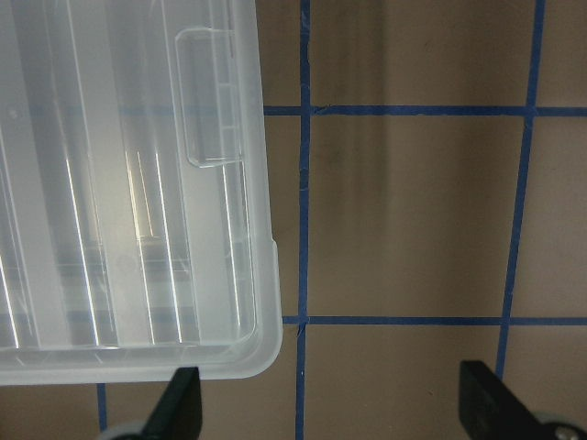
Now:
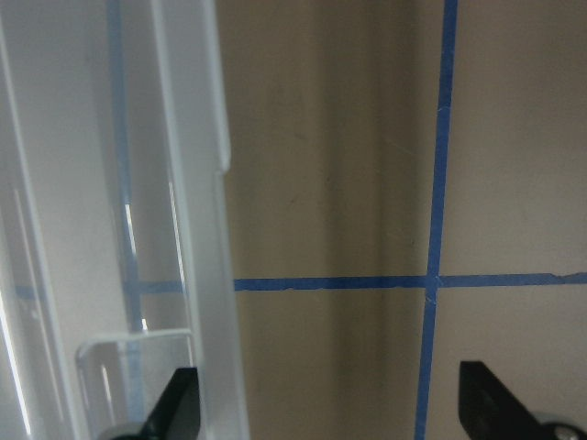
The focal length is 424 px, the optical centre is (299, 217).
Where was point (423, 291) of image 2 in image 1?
[522, 118]
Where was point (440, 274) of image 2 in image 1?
[536, 105]
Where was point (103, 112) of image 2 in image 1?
out of view
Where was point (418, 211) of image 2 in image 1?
[520, 53]
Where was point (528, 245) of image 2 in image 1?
out of view
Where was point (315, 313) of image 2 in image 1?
[437, 134]
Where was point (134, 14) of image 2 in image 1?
out of view
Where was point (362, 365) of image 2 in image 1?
[472, 179]
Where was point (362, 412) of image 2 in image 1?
[470, 219]
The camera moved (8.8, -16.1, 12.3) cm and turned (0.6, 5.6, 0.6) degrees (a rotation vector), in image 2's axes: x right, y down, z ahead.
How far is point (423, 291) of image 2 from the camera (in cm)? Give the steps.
Match in image 1: (522, 118)
Lens distortion: small
Without the rotation = (522, 118) rotated by (-0.6, -5.6, -0.6) degrees = (470, 125)
Disparity in y = 125 - 291 = -166 px
Pixels from centre = 125 - 217 = -92 px
Depth = (focal length × move down - pixels from centre × move ahead) / disparity = (424 × (-16.1) - (-92) × 12.3) / (-166) = (-6826.4 - (-1131.6)) / (-166) = -5694.8 / (-166) = 34.3 cm
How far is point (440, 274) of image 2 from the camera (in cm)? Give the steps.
Match in image 1: (536, 105)
Lens distortion: small
Without the rotation = (536, 105) rotated by (-0.6, -5.6, -0.6) degrees = (483, 113)
Disparity in y = 113 - 274 = -161 px
Pixels from centre = 113 - 217 = -104 px
Depth = (focal length × move down - pixels from centre × move ahead) / disparity = (424 × (-16.1) - (-104) × 12.3) / (-161) = (-6826.4 - (-1279.2)) / (-161) = -5547.2 / (-161) = 34.5 cm
